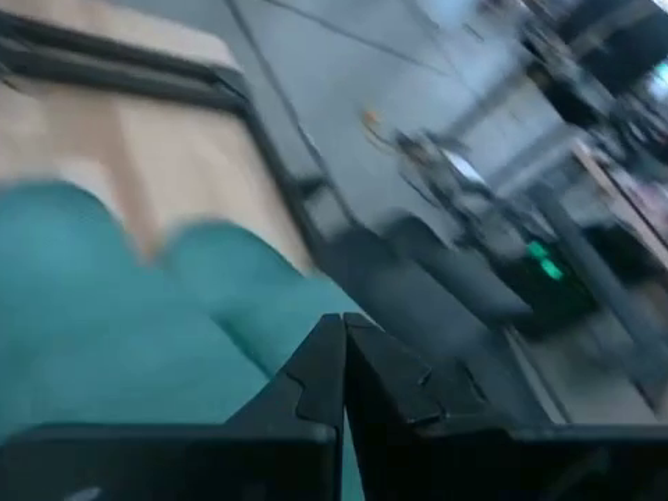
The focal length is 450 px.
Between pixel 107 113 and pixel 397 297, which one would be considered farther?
pixel 107 113

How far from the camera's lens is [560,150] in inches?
121.43

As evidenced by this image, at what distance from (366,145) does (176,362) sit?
113.35 inches

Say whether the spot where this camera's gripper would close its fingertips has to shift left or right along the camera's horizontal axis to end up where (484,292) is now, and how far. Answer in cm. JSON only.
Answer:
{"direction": "right", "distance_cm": 11.3}

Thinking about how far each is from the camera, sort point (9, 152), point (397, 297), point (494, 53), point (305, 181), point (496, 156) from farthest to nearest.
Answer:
point (494, 53), point (496, 156), point (305, 181), point (9, 152), point (397, 297)

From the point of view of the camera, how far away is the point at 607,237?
288.2 cm

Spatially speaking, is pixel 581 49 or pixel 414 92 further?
pixel 414 92

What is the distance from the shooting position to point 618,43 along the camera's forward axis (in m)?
2.74

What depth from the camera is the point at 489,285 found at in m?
0.37

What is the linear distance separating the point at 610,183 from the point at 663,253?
46.0 centimetres

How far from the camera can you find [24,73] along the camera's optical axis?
17.18 inches

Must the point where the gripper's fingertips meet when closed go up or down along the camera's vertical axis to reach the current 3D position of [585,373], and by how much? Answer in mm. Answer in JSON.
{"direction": "down", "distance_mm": 780}

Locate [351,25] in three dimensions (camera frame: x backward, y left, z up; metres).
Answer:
(-3.776, -0.138, 1.865)

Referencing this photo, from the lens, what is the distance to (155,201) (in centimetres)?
46.4

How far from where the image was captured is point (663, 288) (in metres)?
2.74

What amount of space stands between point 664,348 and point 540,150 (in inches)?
56.00

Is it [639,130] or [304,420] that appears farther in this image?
[639,130]

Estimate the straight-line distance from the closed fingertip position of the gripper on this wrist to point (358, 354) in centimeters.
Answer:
2.5

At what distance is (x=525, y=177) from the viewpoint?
3225 millimetres

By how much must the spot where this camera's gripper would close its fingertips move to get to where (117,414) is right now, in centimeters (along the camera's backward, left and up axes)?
(-1.1, 6.2, -2.6)

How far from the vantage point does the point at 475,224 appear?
3110 mm

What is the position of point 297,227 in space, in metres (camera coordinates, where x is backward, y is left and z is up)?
(-0.592, 0.049, 0.030)

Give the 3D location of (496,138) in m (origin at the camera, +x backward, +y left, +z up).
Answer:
(-3.438, -1.188, 0.826)

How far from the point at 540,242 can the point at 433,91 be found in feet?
6.49

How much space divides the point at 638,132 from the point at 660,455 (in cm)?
340.8

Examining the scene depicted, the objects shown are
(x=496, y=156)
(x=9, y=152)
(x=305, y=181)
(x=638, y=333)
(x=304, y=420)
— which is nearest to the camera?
(x=304, y=420)

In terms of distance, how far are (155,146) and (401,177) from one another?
2.60 meters
